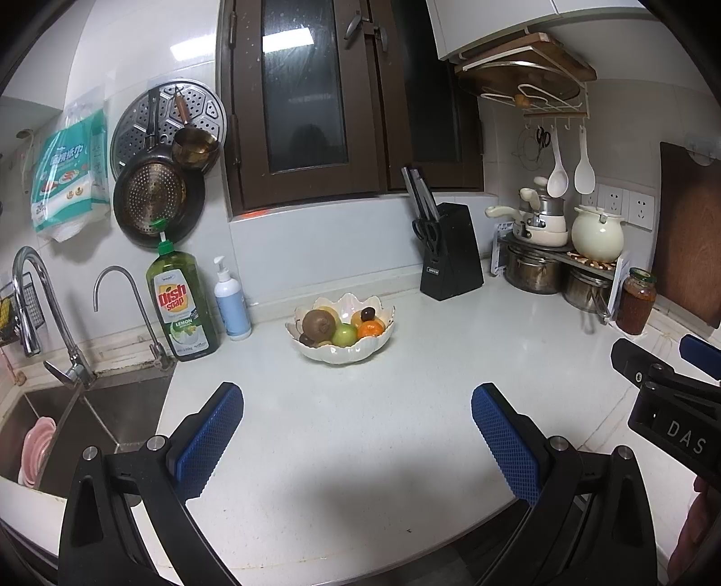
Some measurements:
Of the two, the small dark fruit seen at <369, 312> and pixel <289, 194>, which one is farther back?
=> I'd go with pixel <289, 194>.
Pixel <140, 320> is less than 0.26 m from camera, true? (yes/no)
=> no
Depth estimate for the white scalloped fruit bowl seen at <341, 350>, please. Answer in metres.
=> Approximately 0.423 m.
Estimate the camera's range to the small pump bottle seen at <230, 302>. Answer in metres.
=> The small pump bottle seen at <230, 302> sits about 0.531 m away.
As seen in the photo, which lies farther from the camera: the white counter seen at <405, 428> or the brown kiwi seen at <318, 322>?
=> That's the brown kiwi.
